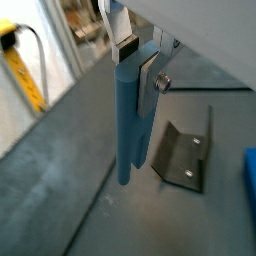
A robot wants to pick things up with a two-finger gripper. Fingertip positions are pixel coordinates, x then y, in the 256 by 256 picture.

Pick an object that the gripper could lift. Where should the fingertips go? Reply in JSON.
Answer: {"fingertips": [[198, 129], [221, 123]]}

